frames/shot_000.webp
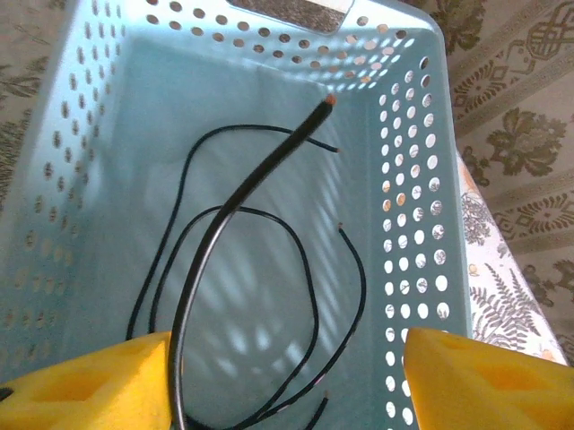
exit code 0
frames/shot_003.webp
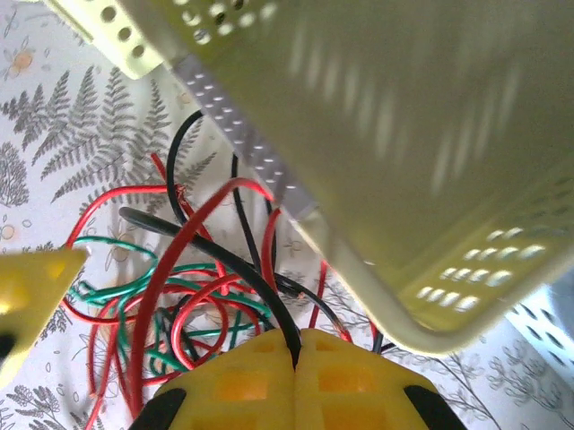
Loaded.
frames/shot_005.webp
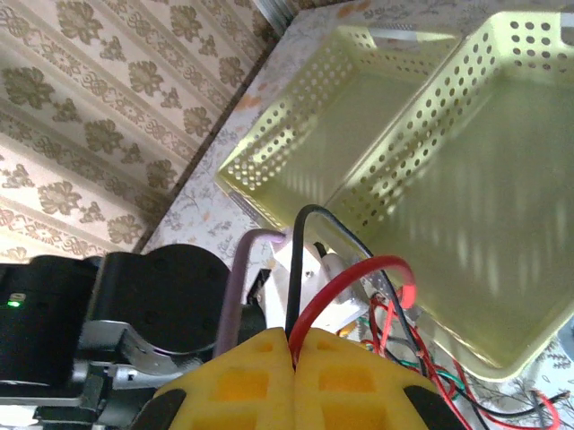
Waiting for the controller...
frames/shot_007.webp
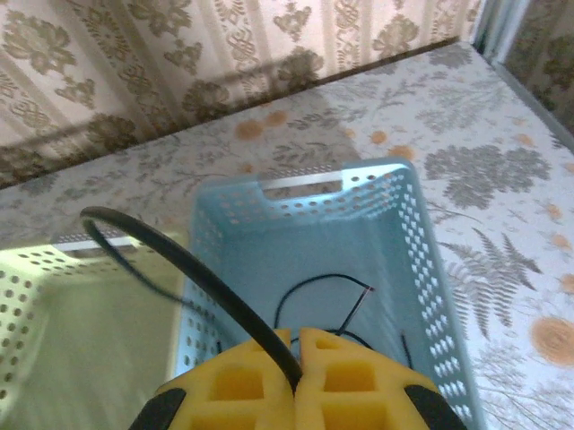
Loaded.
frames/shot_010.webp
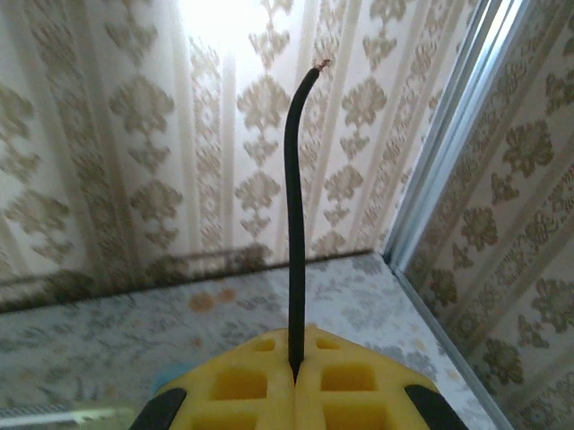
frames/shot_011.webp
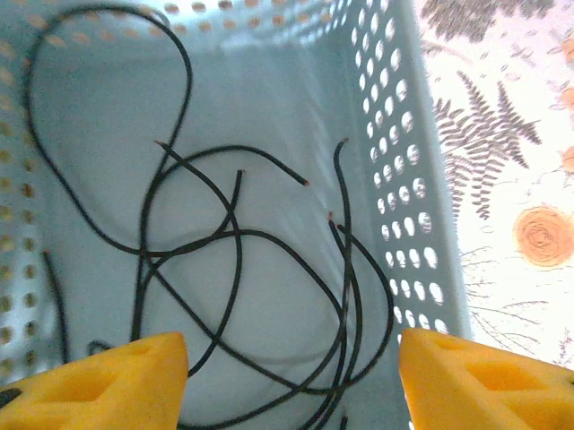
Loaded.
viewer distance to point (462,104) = 22.8 cm
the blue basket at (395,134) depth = 16.5 cm
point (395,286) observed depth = 18.9 cm
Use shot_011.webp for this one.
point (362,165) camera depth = 21.3 cm
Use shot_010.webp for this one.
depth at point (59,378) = 43.3 cm
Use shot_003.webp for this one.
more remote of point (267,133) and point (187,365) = Point (267,133)
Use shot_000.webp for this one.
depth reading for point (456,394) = 6.7 cm
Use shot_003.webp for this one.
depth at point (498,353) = 18.5 cm
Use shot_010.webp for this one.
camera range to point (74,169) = 41.2 cm
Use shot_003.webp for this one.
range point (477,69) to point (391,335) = 17.7 cm
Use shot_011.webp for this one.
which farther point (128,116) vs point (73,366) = Point (128,116)
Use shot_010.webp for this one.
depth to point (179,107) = 40.5 cm
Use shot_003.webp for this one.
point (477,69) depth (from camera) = 20.7 cm
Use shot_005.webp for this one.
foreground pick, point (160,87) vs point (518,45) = Point (518,45)
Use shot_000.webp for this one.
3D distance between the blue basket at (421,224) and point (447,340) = 14.6 cm
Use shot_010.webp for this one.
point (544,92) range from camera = 40.3 cm
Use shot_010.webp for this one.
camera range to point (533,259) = 44.0 cm
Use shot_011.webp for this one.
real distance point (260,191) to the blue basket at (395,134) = 8.6 cm
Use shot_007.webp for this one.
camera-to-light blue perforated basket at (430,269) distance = 28.1 cm
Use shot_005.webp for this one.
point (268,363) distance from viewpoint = 7.2 cm
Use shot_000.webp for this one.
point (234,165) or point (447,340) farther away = Point (234,165)
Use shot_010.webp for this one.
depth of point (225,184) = 49.0 cm
